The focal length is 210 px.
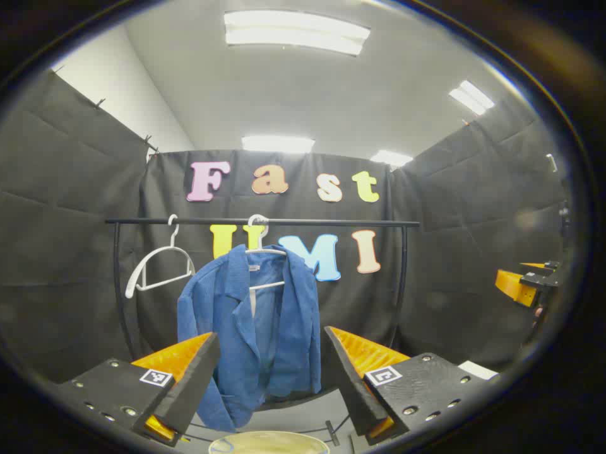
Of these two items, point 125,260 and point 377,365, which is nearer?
point 377,365

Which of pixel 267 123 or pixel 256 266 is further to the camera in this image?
pixel 267 123

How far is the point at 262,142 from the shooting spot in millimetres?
2877

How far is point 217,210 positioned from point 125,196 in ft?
2.146

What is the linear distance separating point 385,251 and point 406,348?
31.10 inches

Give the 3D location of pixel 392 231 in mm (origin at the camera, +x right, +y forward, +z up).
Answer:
(625, 1298, -34)

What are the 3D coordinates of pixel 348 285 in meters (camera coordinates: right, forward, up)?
(0.294, 1.201, -0.415)

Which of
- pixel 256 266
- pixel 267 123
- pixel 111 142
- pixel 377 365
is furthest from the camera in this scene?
pixel 267 123

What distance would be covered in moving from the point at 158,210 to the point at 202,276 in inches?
41.92

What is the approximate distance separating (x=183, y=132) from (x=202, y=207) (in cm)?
208.5

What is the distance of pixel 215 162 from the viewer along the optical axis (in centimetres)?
127.8

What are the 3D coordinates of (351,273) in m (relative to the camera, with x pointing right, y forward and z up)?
(0.317, 1.223, -0.332)

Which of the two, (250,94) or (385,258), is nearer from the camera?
(385,258)

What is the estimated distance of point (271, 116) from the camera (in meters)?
2.389

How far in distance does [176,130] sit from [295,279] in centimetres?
279.8

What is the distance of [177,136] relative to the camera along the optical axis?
2081mm

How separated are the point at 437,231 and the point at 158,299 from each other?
181.4 centimetres

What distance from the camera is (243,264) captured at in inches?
15.60

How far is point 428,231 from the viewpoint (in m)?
1.139

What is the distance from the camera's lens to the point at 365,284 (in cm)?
122.4

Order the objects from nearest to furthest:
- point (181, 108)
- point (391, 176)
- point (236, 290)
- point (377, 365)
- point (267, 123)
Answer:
point (377, 365), point (236, 290), point (391, 176), point (181, 108), point (267, 123)

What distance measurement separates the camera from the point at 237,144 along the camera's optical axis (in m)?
3.043

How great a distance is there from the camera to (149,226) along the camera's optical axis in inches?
39.68
